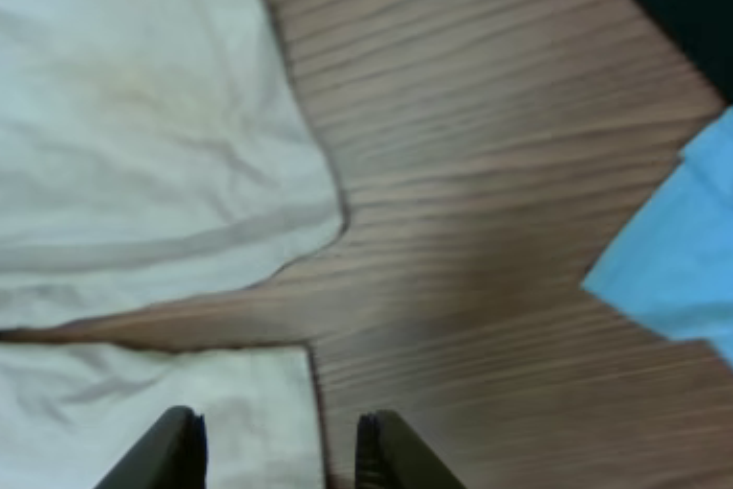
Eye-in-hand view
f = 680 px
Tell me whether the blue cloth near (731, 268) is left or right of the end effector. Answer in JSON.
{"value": "right"}
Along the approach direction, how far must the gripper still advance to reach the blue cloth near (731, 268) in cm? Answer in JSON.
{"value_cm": 18.5}
